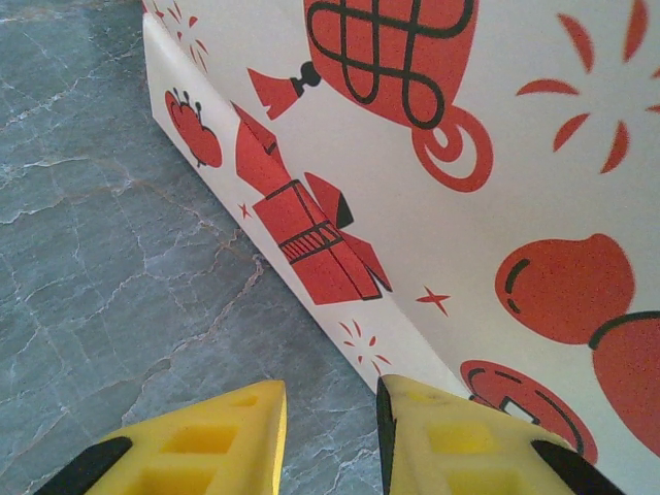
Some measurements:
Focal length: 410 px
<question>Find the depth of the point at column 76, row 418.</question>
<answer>14.1 cm.</answer>
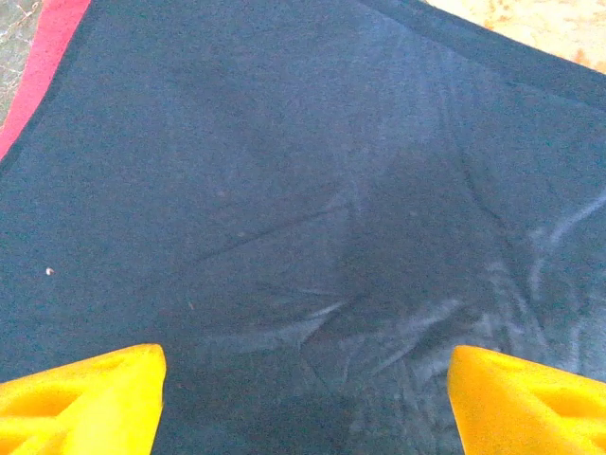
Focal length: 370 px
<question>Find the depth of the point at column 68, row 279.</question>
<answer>11.0 cm.</answer>
